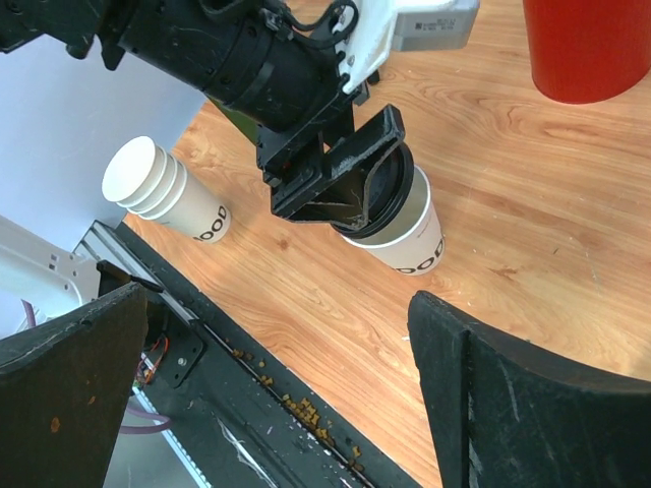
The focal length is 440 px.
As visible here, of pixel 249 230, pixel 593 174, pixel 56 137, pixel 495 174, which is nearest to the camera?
pixel 593 174

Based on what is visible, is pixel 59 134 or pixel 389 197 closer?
pixel 389 197

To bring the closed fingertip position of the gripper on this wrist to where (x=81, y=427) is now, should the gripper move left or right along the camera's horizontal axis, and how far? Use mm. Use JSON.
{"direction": "left", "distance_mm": 41}

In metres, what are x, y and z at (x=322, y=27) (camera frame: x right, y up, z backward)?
(-0.002, 0.128, -0.256)

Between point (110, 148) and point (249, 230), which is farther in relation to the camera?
point (110, 148)

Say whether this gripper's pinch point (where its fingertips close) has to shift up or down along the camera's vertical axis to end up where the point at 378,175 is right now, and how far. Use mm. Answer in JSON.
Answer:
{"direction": "up", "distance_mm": 69}

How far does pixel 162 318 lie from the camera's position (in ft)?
1.896

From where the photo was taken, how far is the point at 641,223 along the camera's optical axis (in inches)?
15.34

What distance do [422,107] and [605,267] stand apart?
0.897 feet

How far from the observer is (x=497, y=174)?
467 millimetres

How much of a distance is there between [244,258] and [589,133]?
412 millimetres

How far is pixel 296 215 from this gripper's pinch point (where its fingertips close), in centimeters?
15.6

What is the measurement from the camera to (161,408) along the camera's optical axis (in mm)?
540

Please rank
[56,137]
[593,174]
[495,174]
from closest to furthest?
[593,174] → [495,174] → [56,137]

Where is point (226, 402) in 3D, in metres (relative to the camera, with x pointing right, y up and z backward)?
(-0.117, -0.186, -0.505)

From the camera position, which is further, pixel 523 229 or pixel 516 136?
pixel 516 136

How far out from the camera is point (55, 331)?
9.6 centimetres

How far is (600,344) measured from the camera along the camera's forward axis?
368 mm

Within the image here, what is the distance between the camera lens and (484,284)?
42.8 cm

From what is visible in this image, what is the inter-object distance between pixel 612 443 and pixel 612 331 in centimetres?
37.1

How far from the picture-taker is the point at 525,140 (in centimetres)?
46.8

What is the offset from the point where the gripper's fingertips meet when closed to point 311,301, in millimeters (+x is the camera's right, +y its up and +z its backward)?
(0, -49, -359)

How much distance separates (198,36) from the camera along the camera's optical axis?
0.211m

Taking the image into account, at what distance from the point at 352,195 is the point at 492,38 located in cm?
37.3

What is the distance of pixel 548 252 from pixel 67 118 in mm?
718

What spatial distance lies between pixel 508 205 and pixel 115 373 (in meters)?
0.415

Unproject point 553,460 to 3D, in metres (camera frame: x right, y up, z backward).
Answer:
(0.034, -0.032, -0.068)
